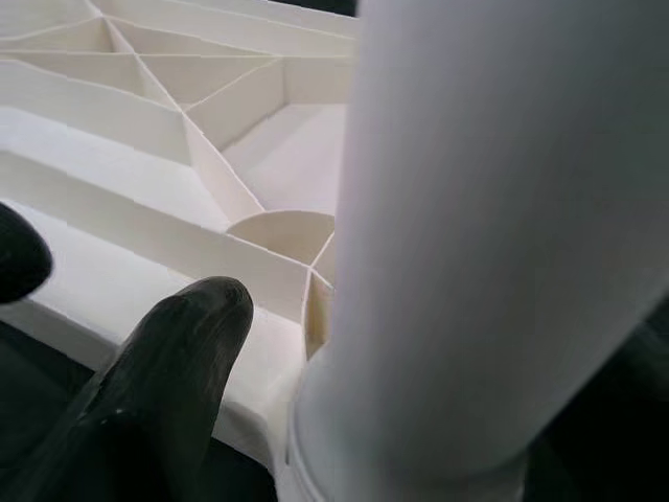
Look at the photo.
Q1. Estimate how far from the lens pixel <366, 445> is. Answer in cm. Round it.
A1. Roughly 6 cm.

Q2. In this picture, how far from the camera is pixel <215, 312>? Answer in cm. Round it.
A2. About 7 cm from the camera.

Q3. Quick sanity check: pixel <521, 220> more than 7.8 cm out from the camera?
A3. no

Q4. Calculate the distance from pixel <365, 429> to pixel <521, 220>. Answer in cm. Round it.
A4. It's about 4 cm.

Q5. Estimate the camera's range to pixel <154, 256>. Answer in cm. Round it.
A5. It's 15 cm away.

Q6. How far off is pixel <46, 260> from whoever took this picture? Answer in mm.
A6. The depth is 81 mm.

